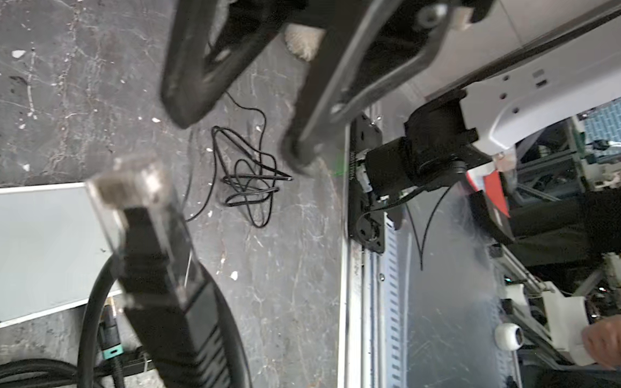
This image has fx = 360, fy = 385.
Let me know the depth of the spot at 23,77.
Roughly 8.4 in from the viewpoint.
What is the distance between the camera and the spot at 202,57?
Estimated at 3.9 in.
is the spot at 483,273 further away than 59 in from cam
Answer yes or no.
No
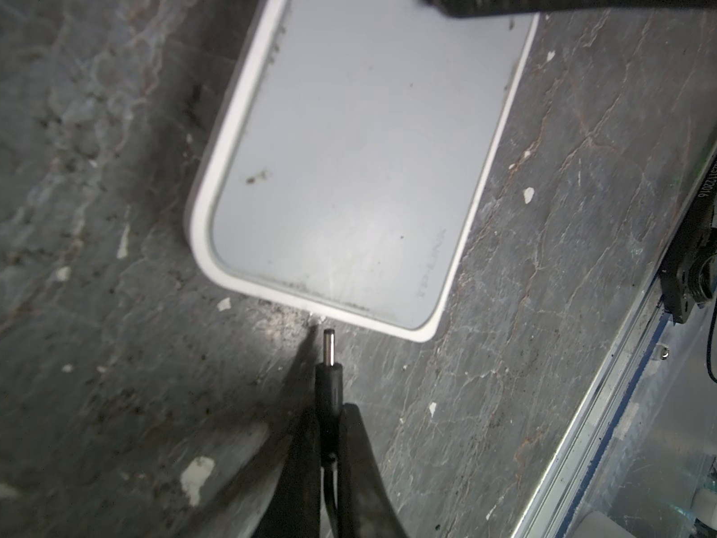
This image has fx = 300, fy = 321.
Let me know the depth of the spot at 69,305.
Roughly 2.3 in from the viewpoint.
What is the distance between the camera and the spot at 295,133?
Estimated at 2.6 in.
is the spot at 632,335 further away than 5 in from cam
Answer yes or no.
Yes
